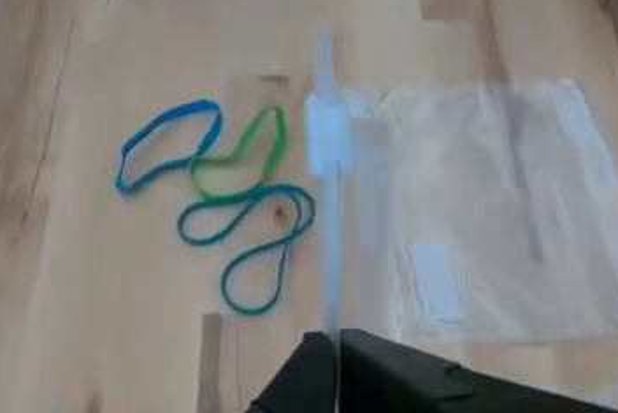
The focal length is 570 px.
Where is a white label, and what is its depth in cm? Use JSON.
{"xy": [429, 257], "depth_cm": 30.5}
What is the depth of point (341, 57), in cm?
36.3
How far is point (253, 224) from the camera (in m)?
0.314
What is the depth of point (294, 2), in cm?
38.2
